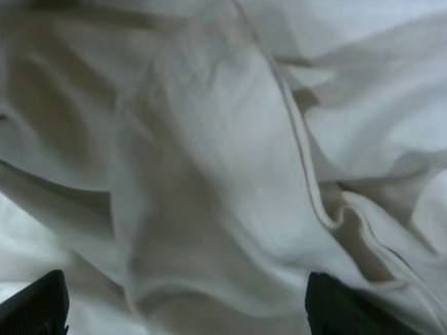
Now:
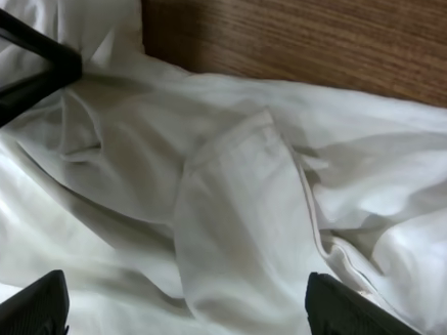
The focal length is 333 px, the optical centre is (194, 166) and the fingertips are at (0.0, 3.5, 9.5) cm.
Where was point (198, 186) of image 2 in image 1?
[136, 131]
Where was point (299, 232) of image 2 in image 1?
[285, 186]
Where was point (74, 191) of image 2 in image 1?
out of view
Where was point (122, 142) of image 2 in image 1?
[37, 81]
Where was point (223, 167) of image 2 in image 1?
[169, 97]
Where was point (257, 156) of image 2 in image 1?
[216, 73]
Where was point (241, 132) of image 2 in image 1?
[191, 38]
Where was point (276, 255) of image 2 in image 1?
[252, 224]
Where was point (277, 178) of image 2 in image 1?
[249, 105]
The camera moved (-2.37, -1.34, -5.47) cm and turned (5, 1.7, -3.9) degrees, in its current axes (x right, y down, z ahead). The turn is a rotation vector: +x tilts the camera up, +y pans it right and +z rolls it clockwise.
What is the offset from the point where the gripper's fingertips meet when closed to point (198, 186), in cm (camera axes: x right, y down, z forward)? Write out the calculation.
In image 1: (136, 131)
Lens distortion: small
Corrected for the turn = (136, 131) rotated by (-5, -1.7, 3.9) degrees = (128, 156)
Parallax in x = 128 − 198 = -70 px
Pixels from centre = 128 − 194 = -66 px
Depth = (focal length × move right − pixels from centre × move ahead) / parallax = (333 × (-2.37) − (-66) × (-5.47)) / (-70) = (-789.21 − 361.02) / (-70) = -1150.23 / (-70) = 16.4 cm
Right of the camera = (x − centre x) × depth / focal length = (198 − 194) × 16.4 / 333 = 0.2 cm
Down from the camera = (y − centre y) × depth / focal length = (186 − 166) × 16.4 / 333 = 1.0 cm
Offset = (right, down, depth) − fingertips = (0.2, 1.0, 16.4) − (0.0, 3.5, 9.5) = (0.2, -2.5, 6.9) cm
Would the fingertips close on that exact spot? no
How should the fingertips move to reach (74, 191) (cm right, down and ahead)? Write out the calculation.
In image 1: out of view, so can't triangulate
Depth by eye ≈ 20.8 cm
Right of the camera = (x − centre x) × depth / focal length = (74 − 194) × 20.8 / 333 = -7.5 cm
Down from the camera = (y − centre y) × depth / focal length = (191 − 166) × 20.8 / 333 = 1.6 cm
Offset = (right, down, depth) − fingertips = (-7.5, 1.6, 20.8) − (0.0, 3.5, 9.5) = (-7.5, -1.9, 11.3) cm
Would the fingertips close on that exact spot? no
